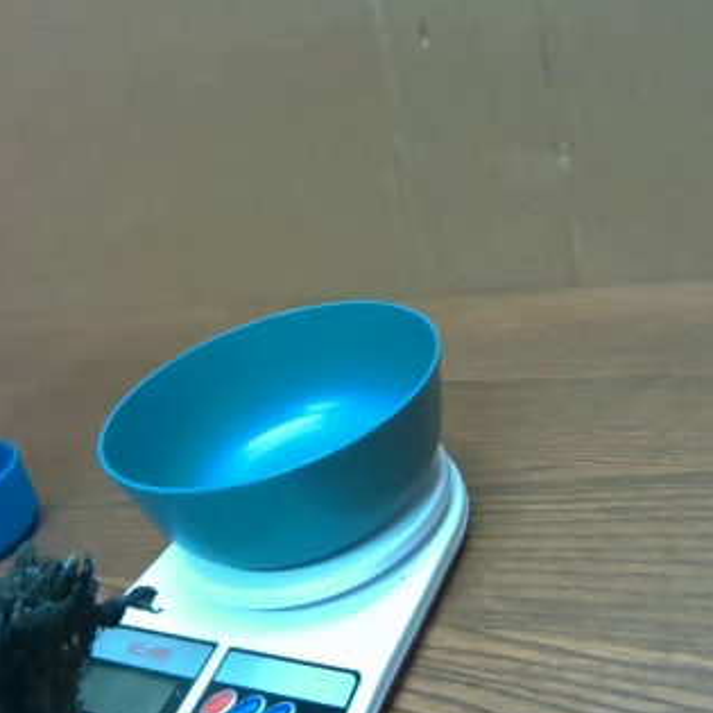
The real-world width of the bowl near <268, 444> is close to 13.4 centimetres.
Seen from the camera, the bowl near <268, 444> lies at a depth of 41.9 centimetres.
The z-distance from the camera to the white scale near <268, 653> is 30.9 centimetres.
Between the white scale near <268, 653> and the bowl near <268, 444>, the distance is 13.4 centimetres.
